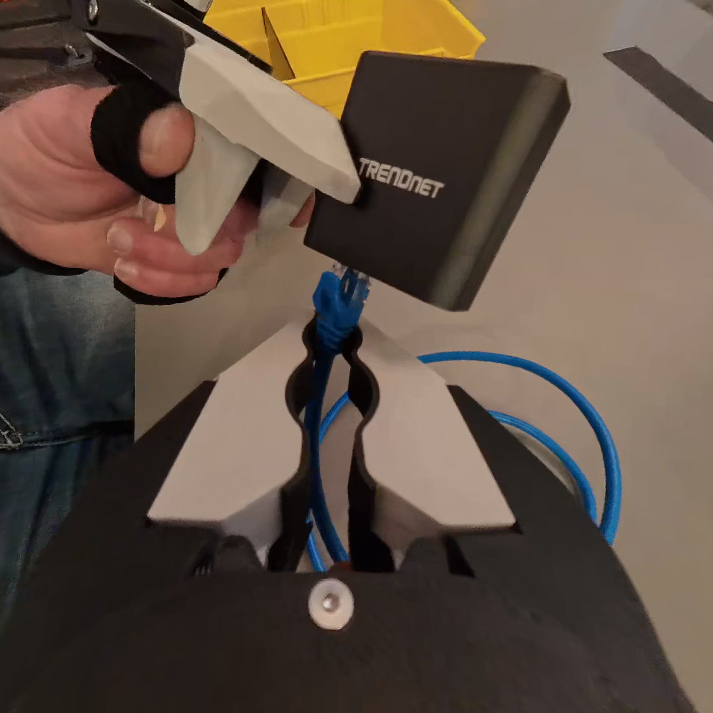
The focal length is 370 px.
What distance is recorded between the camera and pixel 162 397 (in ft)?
0.857

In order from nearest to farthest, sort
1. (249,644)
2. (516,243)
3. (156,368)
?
1. (249,644)
2. (156,368)
3. (516,243)

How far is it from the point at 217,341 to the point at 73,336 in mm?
135

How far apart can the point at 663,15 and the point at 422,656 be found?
0.795m

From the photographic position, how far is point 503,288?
310 mm

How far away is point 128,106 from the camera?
110 mm

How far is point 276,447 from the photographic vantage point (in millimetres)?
76

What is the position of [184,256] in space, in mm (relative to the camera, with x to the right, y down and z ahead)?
(-78, -45, 161)

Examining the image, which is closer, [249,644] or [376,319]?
[249,644]

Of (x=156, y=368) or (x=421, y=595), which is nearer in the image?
(x=421, y=595)

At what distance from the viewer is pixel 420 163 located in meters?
0.087

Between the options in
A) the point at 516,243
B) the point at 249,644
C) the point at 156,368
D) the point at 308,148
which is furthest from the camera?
the point at 516,243

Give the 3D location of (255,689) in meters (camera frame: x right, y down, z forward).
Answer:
(-0.012, 0.038, 0.042)

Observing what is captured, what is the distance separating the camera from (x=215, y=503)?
0.065 m

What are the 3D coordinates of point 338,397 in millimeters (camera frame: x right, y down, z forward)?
(-14, 29, 266)

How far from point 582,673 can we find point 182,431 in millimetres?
75

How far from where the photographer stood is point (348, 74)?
0.914 feet

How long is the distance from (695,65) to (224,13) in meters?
0.543

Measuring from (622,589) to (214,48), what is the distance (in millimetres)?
145

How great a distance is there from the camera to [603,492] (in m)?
0.240

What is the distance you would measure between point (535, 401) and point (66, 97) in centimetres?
29.6

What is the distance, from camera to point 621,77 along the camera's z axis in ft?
1.480
